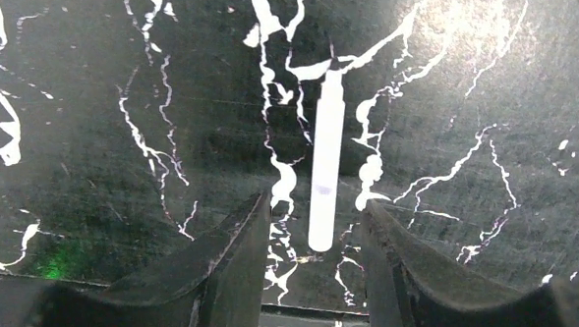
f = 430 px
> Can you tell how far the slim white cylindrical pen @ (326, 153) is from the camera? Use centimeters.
Around 15.5 centimeters
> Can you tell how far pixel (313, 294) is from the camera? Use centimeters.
Around 20.8 centimeters
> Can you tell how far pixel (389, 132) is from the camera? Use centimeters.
Around 15.0 centimeters
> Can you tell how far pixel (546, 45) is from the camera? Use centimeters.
Around 12.6 centimeters
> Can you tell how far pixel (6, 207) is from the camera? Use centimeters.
Around 18.8 centimeters
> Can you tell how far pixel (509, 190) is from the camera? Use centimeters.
Around 16.1 centimeters
